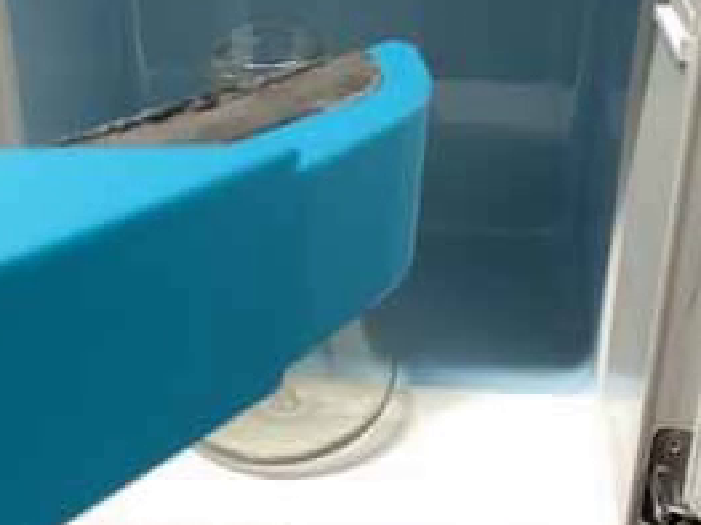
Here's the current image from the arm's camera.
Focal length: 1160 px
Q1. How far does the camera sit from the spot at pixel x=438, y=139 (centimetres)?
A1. 49.8 centimetres

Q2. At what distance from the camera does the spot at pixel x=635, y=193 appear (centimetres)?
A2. 35.8 centimetres

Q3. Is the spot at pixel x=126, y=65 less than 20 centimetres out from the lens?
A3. nope

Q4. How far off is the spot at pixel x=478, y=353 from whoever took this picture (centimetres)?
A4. 47.4 centimetres

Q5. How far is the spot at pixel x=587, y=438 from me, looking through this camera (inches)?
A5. 16.8 inches

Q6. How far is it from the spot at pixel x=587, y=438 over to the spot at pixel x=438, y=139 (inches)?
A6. 5.8 inches

